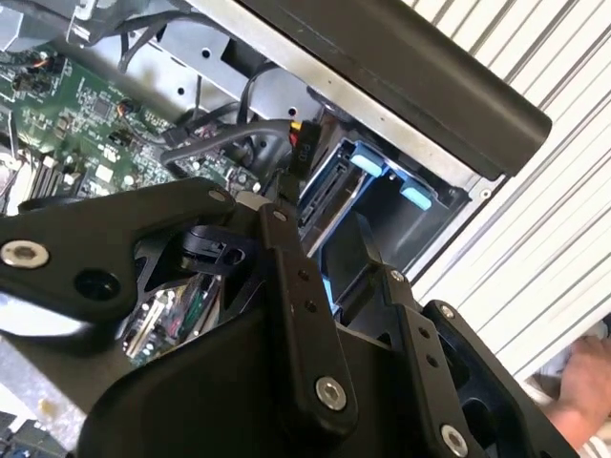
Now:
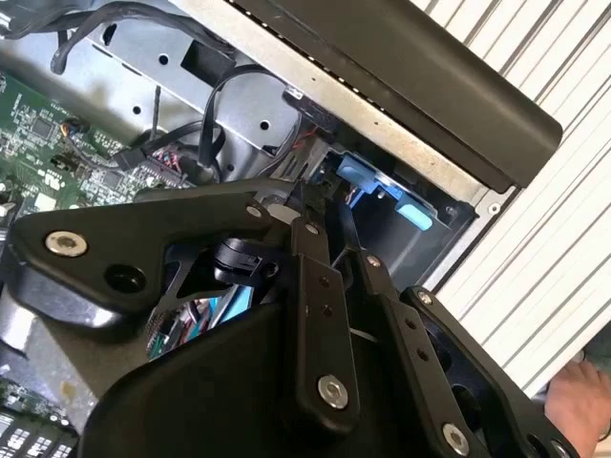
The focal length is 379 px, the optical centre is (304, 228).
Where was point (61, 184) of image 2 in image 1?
[117, 157]
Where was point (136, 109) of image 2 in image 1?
[180, 90]
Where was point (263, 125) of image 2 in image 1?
[290, 111]
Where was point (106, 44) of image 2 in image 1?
[158, 41]
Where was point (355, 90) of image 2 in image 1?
[365, 91]
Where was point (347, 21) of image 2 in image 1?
[359, 33]
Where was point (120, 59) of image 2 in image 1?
[169, 53]
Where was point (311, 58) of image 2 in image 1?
[328, 65]
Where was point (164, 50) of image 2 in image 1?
[207, 45]
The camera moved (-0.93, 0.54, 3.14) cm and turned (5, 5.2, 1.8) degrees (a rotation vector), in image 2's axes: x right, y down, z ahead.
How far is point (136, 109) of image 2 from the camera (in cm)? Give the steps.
In image 1: (180, 90)
Lens distortion: small
Without the rotation = (180, 90) rotated by (-5, -5.2, -1.8) degrees = (141, 127)
Shift in y = 127 − 109 = 18 px
Pixels from centre = 127 − 228 = -101 px
Depth = (focal length × move down − pixels from centre × move ahead) ÷ shift = (379 × 0.54 − (-101) × 3.14) ÷ 18 = (204.66 − (-317.14)) ÷ 18 = 521.8 ÷ 18 = 29.0 cm
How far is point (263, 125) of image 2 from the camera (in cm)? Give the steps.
In image 1: (290, 111)
Lens distortion: small
Without the rotation = (290, 111) rotated by (-5, -5.2, -1.8) degrees = (253, 147)
Shift in y = 147 − 125 = 22 px
Pixels from centre = 147 − 228 = -81 px
Depth = (focal length × move down − pixels from centre × move ahead) ÷ shift = (379 × 0.54 − (-81) × 3.14) ÷ 22 = (204.66 − (-254.34)) ÷ 22 = 459 ÷ 22 = 20.9 cm
